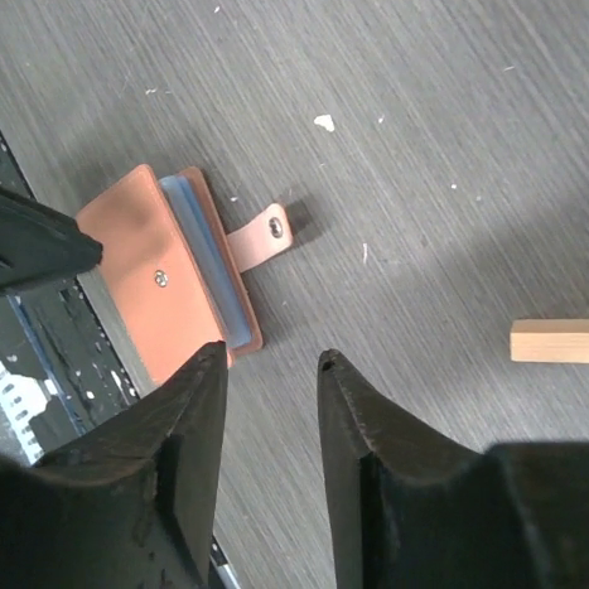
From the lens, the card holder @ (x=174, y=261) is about 28 centimeters away.
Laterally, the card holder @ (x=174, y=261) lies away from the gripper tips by 5 centimeters left.
